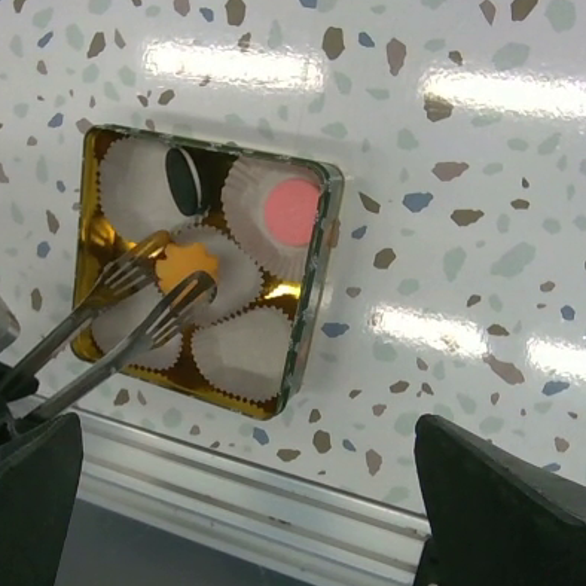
A speaker who always confuses left and right asks for 'the left one' of the orange cookie at pixel (186, 263) and the pinkish-red cookie at pixel (290, 208) in this picture. Which do they actually want, the orange cookie at pixel (186, 263) or the pinkish-red cookie at pixel (290, 208)?
1) the pinkish-red cookie
2) the orange cookie
-> 1
Drawing a vertical line through the pinkish-red cookie at pixel (290, 208), how many of the orange cookie at pixel (186, 263) and the pinkish-red cookie at pixel (290, 208) lie strictly to its left in the picture: none or one?
1) one
2) none
-> 1
